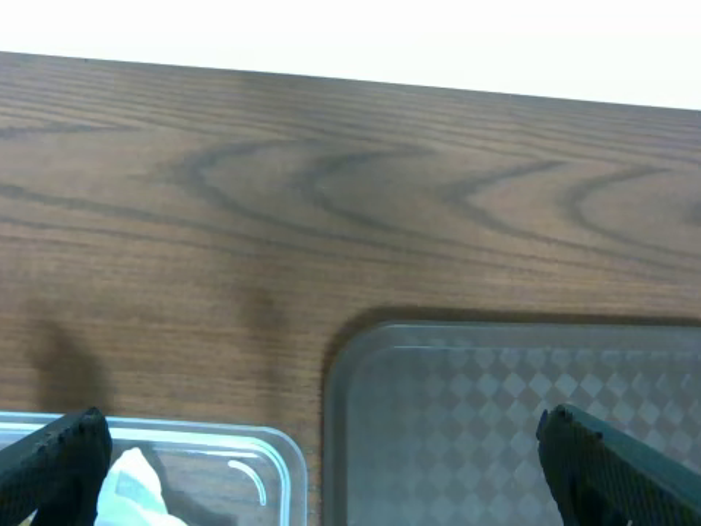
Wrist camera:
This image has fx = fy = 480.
Does the camera see point (190, 458) from a shorter distance than point (476, 285)? (yes/no)
yes
Distance of point (189, 341) from the lens (millimeters)?
294 mm
Estimate the camera's range to point (323, 294). Answer in millimeters.
317 mm
Which object lies further away from the lens, point (377, 192) or point (102, 427)?
point (377, 192)
